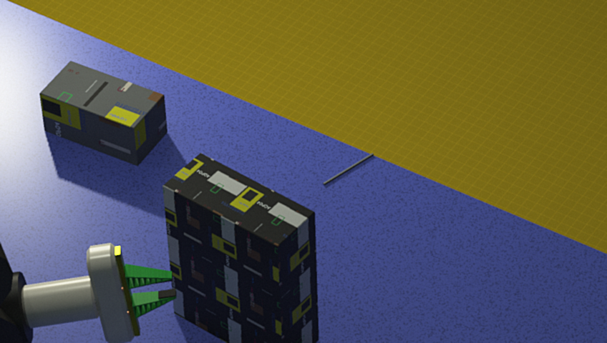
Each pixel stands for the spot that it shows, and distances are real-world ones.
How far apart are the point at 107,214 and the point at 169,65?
148.2 cm

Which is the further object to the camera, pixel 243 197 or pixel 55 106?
pixel 55 106

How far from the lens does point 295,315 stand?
2.686 m

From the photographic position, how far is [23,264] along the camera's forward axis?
2.861m

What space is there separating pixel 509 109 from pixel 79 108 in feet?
4.769

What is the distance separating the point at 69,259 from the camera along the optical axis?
2865 millimetres

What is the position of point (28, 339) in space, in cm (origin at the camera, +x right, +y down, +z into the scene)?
(-29.9, 18.3, 262.7)

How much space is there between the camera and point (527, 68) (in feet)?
14.272

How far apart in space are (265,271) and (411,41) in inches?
72.26

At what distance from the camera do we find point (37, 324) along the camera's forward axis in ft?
8.628

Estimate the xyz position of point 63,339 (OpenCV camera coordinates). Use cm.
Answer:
(-27.6, 19.3, 277.2)

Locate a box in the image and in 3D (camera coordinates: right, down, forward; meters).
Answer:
[240, 256], at (-0.068, 0.093, 2.638)

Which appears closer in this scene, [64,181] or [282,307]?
[282,307]

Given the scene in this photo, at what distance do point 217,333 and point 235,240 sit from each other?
176 mm

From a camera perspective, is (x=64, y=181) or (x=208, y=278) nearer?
(x=208, y=278)

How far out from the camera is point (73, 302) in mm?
2617

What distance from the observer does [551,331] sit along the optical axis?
2.761 meters

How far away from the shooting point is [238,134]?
3017 millimetres
